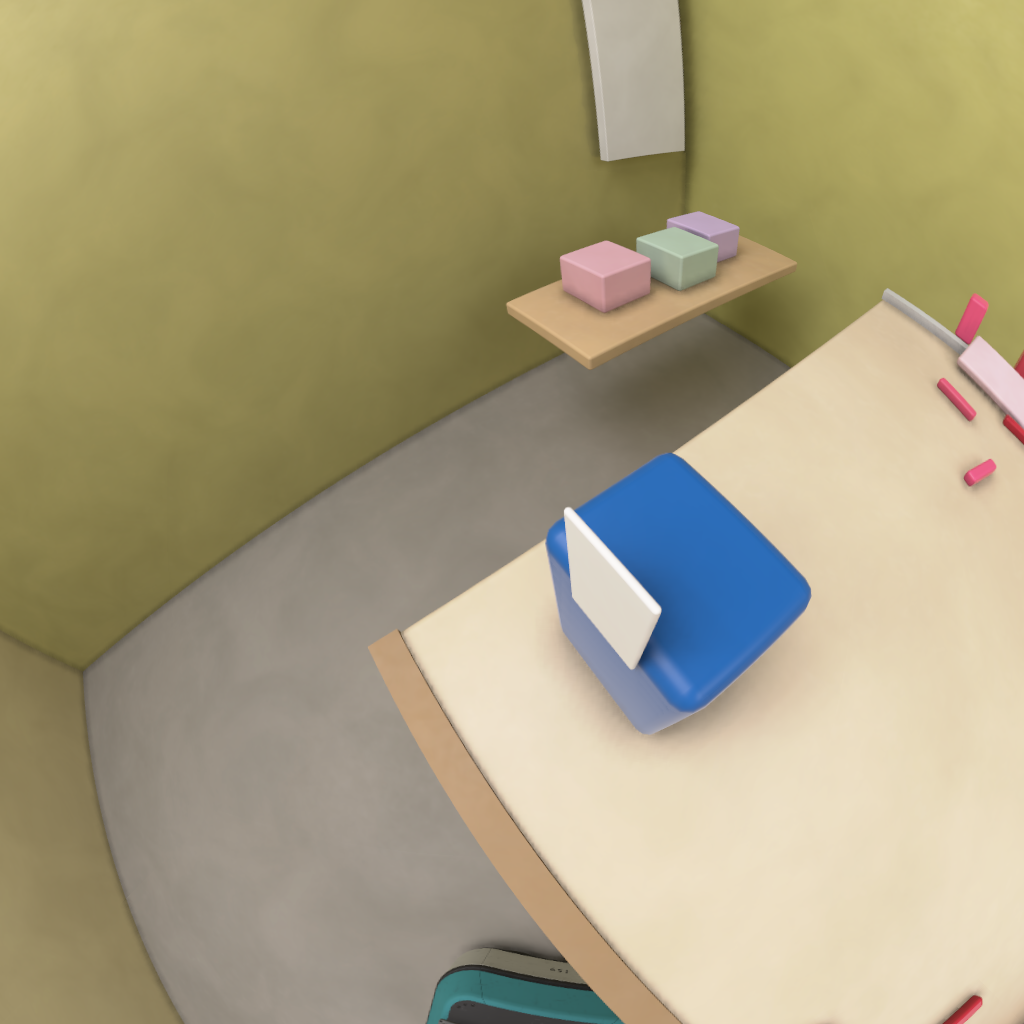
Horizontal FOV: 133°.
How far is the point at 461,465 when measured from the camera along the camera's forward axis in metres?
1.62

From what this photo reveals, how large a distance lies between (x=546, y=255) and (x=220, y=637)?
190.7cm

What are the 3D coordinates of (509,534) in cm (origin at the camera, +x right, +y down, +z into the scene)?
(-0.8, 7.3, 142.3)

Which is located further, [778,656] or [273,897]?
[273,897]

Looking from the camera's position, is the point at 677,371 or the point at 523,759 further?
the point at 677,371

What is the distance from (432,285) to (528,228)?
0.41 metres

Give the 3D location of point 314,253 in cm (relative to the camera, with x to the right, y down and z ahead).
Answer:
(-57.3, -75.0, 103.4)

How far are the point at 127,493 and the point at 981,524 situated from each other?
2.16 meters

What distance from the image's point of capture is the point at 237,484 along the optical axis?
4.586 ft

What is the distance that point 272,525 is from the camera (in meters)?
1.62

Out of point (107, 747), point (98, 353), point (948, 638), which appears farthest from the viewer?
point (107, 747)

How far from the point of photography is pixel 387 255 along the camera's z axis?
1167 mm

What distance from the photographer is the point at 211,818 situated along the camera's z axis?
0.98 meters

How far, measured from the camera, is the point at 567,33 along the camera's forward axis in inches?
31.62

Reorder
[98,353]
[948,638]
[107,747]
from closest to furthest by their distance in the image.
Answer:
1. [948,638]
2. [98,353]
3. [107,747]

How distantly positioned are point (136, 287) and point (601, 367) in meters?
1.74

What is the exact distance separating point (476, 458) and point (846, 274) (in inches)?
63.67

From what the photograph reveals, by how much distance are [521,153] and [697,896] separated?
1754mm

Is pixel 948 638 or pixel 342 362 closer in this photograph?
pixel 948 638

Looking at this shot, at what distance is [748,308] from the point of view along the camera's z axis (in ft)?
5.50

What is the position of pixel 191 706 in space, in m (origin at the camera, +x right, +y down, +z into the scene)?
(-1.195, 0.725, 1.221)

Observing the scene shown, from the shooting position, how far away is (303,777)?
106.2 centimetres

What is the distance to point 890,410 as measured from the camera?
518mm
